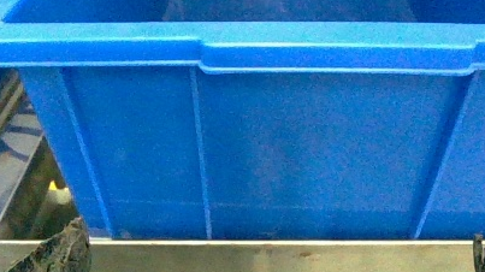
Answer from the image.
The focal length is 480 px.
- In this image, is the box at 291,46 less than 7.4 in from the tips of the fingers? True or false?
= True
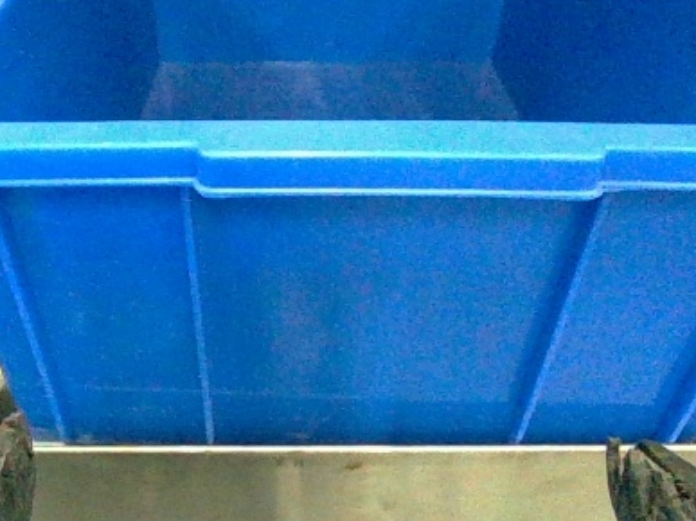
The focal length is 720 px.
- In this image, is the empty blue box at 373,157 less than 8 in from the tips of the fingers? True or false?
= True
